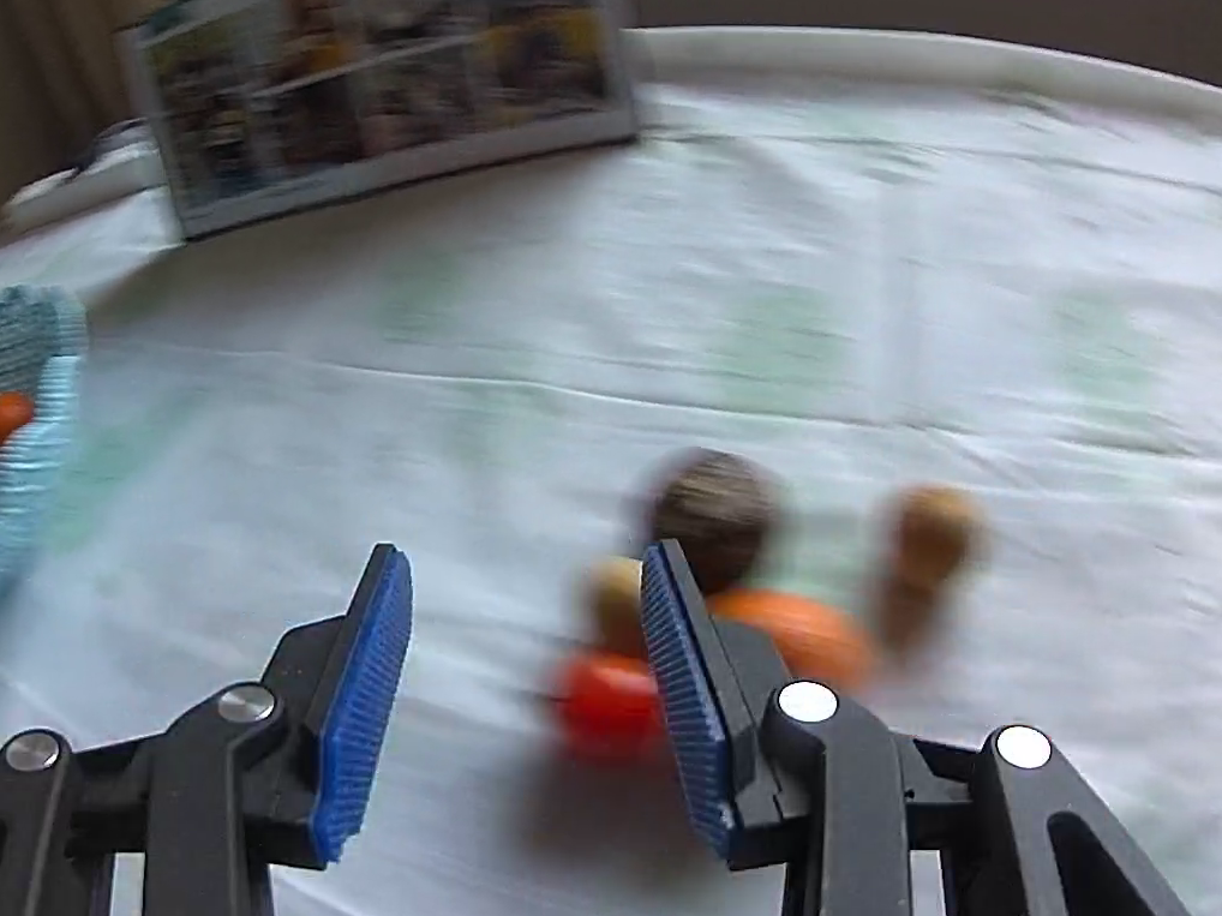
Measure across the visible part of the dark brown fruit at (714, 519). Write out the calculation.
Real size ≈ 3.0 cm
Endpoints: (662, 487), (761, 549)
Apparent size = √((761 − 662)² + (549 − 487)²) = 117 px
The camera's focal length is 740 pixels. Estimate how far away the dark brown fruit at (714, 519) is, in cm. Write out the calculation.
Depth = focal length × real size ÷ apparent size = 740 × 3.0 ÷ 117 = 19.0 cm
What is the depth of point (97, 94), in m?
0.812
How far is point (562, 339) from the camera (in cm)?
27.2
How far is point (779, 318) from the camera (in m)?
0.253
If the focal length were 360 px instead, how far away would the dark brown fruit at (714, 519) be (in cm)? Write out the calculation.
Depth = focal length × real size ÷ apparent size = 360 × 3.0 ÷ 117 = 9.2 cm
